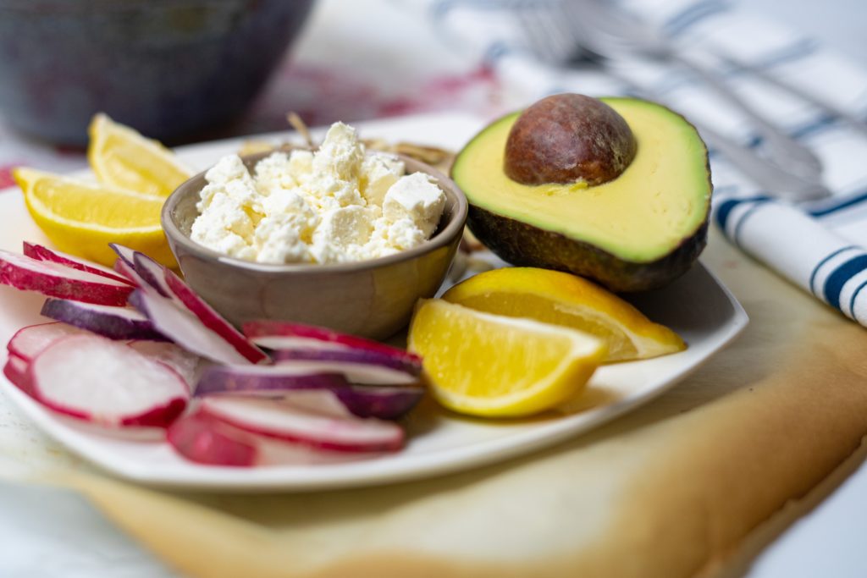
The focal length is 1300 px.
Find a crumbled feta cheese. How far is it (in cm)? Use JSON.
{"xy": [317, 205], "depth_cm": 41.5}
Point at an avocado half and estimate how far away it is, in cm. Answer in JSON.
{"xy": [603, 214], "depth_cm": 40.9}
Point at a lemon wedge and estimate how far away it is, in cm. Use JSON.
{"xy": [568, 309], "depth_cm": 40.2}
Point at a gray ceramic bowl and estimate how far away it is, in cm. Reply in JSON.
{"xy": [318, 286], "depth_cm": 39.1}
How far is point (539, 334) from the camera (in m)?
0.38
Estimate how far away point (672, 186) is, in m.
0.41
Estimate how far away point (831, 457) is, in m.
0.39
